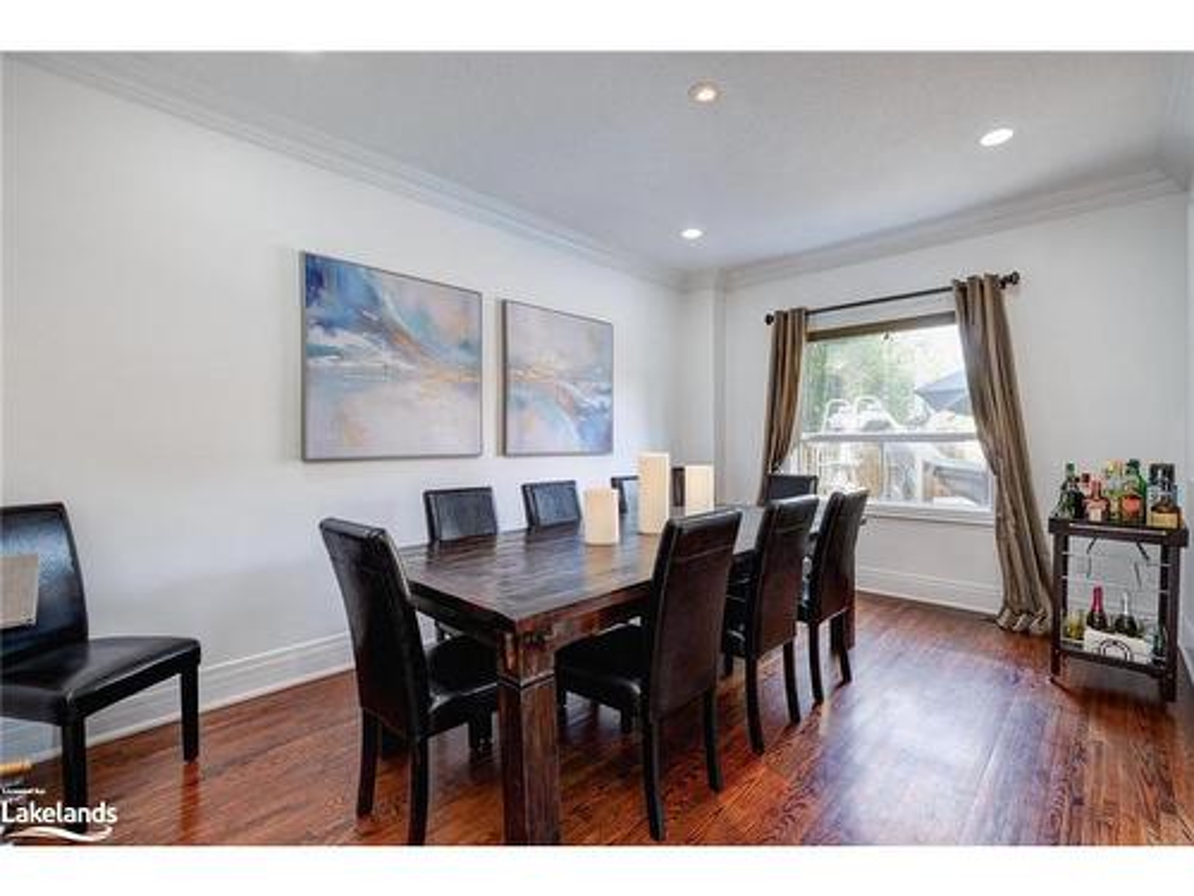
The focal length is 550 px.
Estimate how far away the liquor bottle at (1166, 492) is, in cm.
249.7
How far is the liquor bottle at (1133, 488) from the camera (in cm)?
257.0
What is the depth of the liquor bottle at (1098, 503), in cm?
264.2
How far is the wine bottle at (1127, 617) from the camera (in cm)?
258.4
